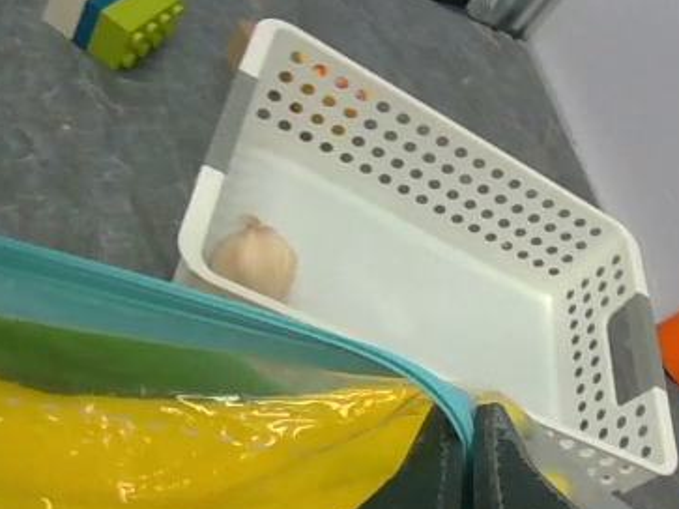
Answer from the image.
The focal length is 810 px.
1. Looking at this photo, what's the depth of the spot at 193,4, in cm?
About 60.4cm
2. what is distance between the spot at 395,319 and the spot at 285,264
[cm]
About 10.0cm
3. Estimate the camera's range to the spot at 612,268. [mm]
About 556mm
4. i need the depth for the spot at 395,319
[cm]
About 50.7cm
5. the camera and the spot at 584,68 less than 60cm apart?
Nope
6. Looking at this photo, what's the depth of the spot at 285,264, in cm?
About 43.8cm
